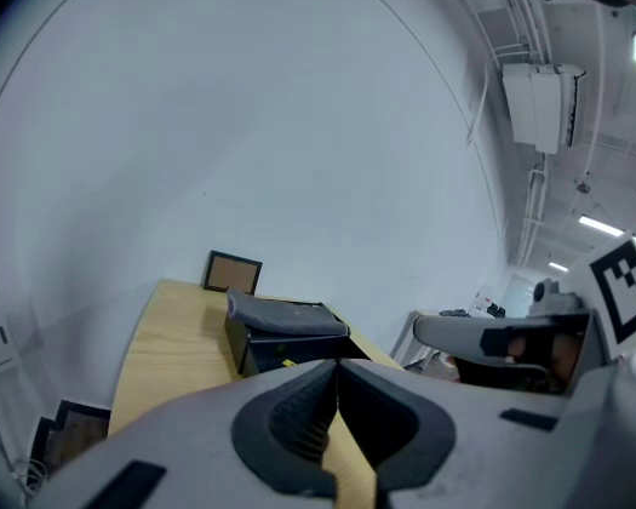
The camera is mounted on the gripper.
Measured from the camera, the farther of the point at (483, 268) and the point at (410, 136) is the point at (483, 268).
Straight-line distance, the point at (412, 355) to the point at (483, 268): 71.4 inches.
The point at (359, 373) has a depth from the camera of 3.2 inches.
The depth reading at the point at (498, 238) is 86.8 inches.
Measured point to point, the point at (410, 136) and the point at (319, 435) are 39.6 inches apart.
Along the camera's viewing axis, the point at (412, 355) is 59.4 inches out.
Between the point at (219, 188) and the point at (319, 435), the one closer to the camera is the point at (319, 435).
